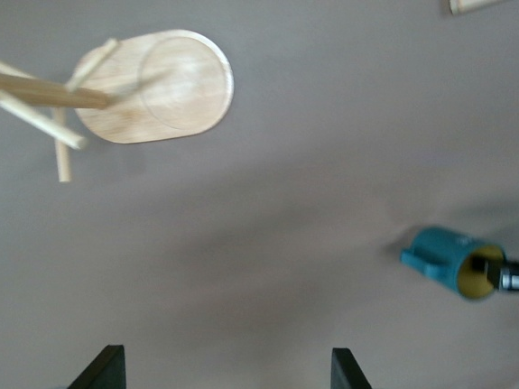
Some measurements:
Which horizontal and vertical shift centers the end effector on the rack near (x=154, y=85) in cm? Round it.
Left 12 cm, then up 22 cm

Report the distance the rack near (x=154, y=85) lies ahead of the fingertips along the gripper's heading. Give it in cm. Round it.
33 cm

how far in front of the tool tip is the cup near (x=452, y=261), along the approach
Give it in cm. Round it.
29 cm

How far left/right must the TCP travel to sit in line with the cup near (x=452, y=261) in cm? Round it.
Right 27 cm

